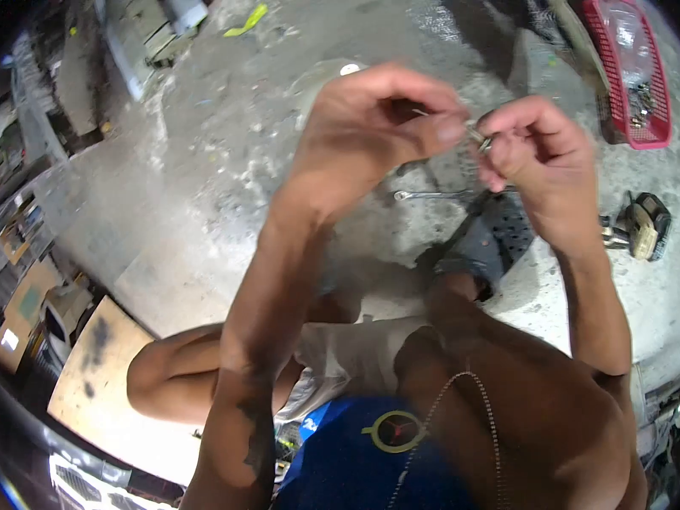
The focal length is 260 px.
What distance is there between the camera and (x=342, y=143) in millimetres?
139

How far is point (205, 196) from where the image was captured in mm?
499

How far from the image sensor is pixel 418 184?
36.8 centimetres

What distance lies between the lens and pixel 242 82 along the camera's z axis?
31.4 cm

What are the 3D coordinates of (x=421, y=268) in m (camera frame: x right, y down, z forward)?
(0.164, 0.027, 0.508)

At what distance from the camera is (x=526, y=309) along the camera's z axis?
18.09 inches

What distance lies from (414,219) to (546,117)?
1.021ft

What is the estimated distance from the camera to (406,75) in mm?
120

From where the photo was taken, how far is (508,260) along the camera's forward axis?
35.0 centimetres

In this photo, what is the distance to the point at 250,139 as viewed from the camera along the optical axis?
38.7cm

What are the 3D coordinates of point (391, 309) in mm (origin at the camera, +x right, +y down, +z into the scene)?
(118, 125, 585)

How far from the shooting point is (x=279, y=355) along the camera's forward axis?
26.5 centimetres

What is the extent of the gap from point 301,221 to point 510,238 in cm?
30.7

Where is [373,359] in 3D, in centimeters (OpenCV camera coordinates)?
(4.7, 14.9, 35.0)

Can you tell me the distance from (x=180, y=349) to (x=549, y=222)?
1.517 ft
